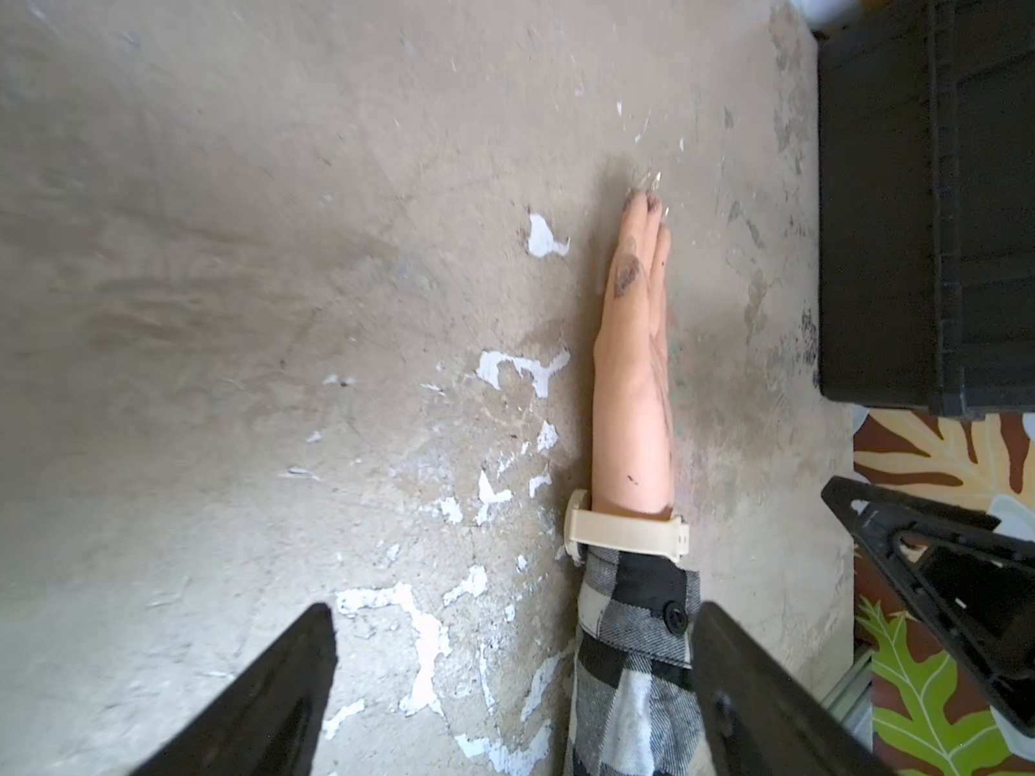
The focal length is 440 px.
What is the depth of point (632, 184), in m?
0.281
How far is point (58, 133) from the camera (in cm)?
11.9
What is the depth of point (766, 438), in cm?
40.2
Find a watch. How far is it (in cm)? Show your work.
Pixel: (624, 533)
Edge pixels: (563, 525), (688, 526)
Apparent size = sqrt((688 - 563)^2 + (526 - 525)^2) = 125 px
True size: about 6.1 cm
Depth = focal length * true size / apparent size = 440 * 6.1 / 125 = 21.5 cm
